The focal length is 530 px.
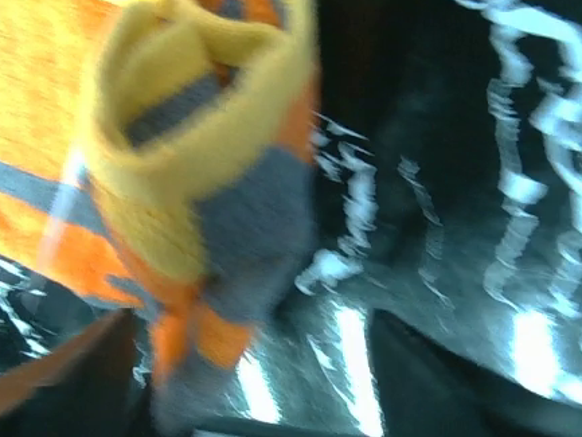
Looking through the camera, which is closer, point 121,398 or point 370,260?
point 121,398

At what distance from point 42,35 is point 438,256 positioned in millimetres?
126

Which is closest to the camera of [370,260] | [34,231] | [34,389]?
[34,389]

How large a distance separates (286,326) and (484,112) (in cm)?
9.4

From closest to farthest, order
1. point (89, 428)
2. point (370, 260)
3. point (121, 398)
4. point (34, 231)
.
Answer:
point (89, 428) → point (121, 398) → point (370, 260) → point (34, 231)

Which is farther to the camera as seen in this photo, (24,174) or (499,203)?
(24,174)

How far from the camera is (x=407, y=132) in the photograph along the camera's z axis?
132 millimetres

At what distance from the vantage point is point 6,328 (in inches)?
9.53

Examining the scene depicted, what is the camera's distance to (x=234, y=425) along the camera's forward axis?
24.2cm

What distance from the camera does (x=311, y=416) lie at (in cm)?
20.1

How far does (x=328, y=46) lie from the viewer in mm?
128

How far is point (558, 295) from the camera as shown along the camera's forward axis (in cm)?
14.2

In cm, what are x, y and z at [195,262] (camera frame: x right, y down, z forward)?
(-2.2, 1.0, 11.8)

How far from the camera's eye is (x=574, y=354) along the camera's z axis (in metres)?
0.150

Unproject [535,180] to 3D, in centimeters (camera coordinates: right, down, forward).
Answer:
(5.8, -0.9, 12.9)

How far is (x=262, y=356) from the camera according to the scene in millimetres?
193

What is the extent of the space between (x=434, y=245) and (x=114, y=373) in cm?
9.0

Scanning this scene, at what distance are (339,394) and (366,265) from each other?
61mm

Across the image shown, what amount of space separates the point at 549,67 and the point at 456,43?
2.0 centimetres

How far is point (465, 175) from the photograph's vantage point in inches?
5.24

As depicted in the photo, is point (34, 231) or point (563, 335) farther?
point (34, 231)

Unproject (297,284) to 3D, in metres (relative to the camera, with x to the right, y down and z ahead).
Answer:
(0.002, 0.021, 0.169)

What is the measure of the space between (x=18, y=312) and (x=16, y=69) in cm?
12.5
